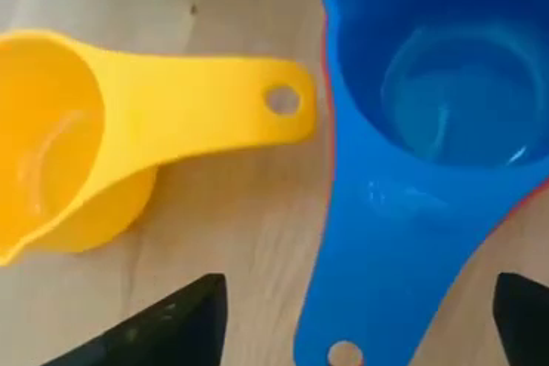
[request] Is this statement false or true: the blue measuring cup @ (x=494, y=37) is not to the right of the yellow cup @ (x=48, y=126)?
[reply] false
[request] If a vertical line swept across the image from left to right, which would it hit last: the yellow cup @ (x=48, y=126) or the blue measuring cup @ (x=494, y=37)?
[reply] the blue measuring cup
